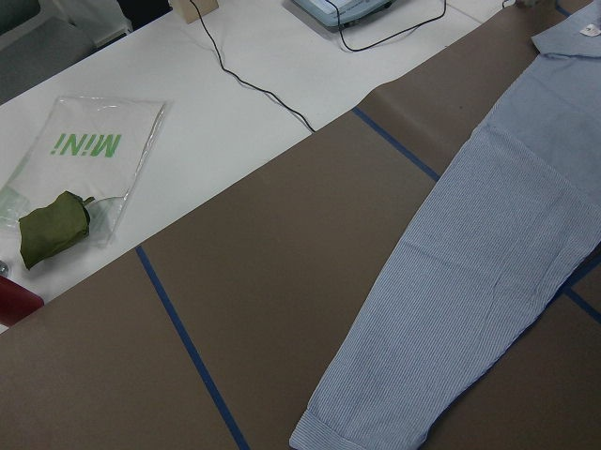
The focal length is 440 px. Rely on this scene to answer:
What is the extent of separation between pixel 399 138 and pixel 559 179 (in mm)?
221

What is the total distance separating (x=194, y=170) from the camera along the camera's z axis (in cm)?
83.5

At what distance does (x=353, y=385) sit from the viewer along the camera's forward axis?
484 mm

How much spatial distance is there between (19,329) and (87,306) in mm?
100

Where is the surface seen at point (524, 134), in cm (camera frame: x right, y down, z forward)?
(31.9, -13.3, 62.3)

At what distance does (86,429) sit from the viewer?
1.685 feet

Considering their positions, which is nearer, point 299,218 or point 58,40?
point 299,218

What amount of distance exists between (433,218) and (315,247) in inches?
6.34

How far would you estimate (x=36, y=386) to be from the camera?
1.811 feet

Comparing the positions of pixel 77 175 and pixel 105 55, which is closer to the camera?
pixel 77 175

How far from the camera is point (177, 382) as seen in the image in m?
0.525

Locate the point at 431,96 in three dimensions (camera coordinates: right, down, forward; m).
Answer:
(0.206, -0.208, 0.690)

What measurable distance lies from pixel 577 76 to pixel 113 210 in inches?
31.89

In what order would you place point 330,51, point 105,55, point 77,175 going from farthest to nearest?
point 105,55, point 330,51, point 77,175

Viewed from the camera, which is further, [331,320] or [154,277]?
[154,277]

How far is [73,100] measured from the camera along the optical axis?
39.51 inches

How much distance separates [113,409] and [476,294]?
1.489 ft

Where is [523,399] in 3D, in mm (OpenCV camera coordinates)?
(232, 180, 454)

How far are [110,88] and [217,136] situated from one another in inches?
13.12

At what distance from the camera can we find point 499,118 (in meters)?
0.644

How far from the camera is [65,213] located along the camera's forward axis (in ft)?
2.533

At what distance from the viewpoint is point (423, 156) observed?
2.080ft

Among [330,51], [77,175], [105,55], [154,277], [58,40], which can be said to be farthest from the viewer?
[58,40]
